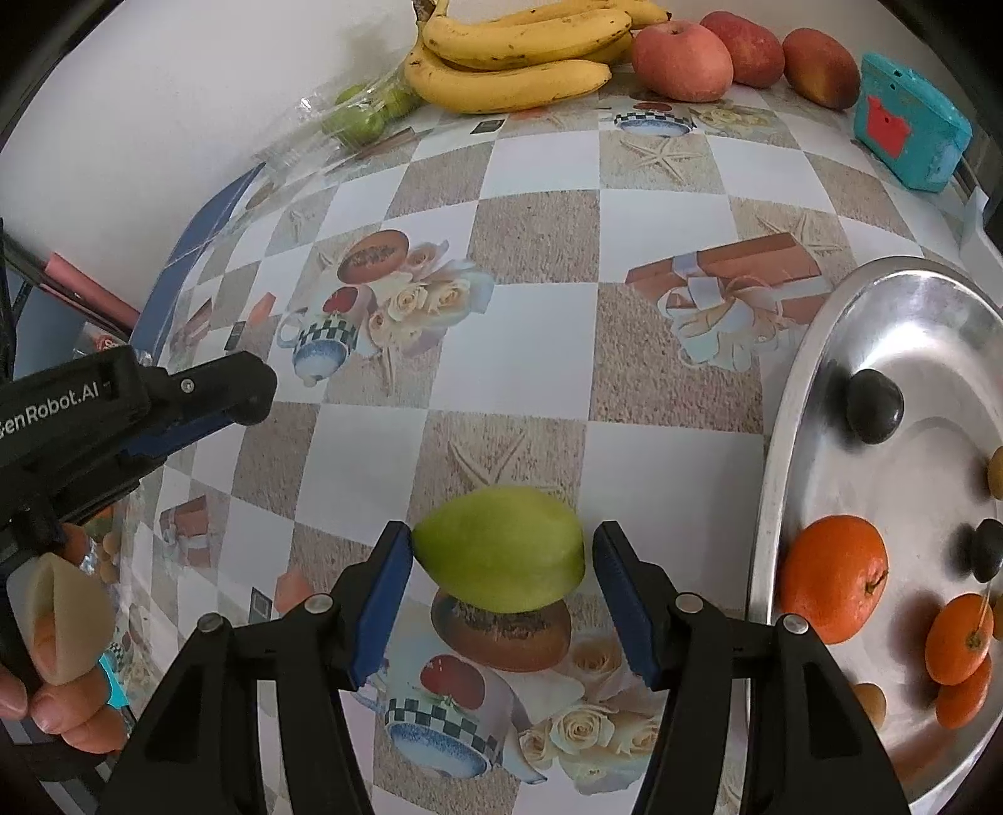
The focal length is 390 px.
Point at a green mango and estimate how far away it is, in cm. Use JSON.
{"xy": [506, 550], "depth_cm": 10.4}
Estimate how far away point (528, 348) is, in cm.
15.2
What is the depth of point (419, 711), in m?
0.122
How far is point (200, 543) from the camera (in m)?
0.193
